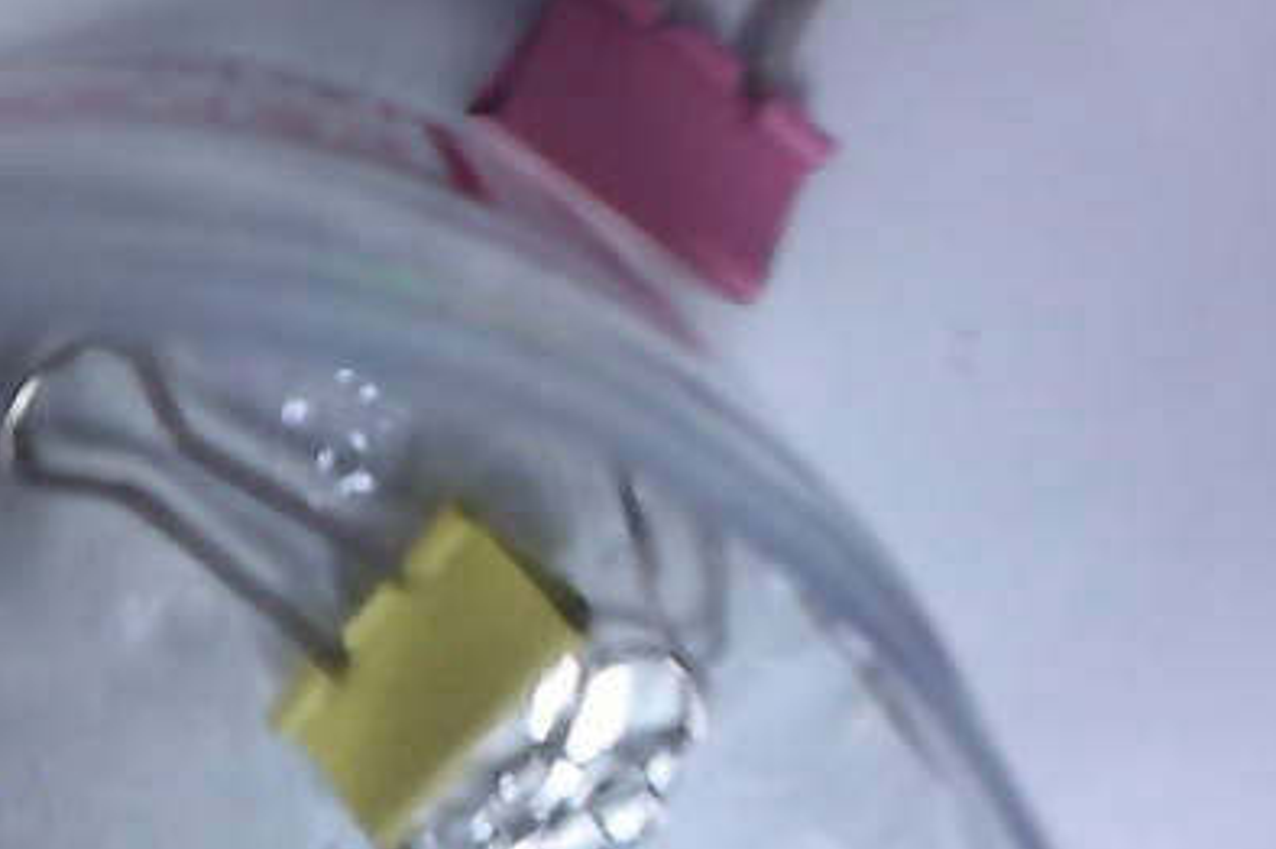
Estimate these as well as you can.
If a scanner read the photo column by column starting from the left, which would it reach first: the pink binder clip at (681,127) or the yellow clip at (451,643)? the yellow clip
Were the photo printed and hung upside down on a wall, which of the yellow clip at (451,643) or the pink binder clip at (681,127) would be seen nearer the ceiling? the yellow clip
For someone standing across from the camera and looking straight back at it, is the yellow clip at (451,643) to the right or left of the pink binder clip at (681,127)? right
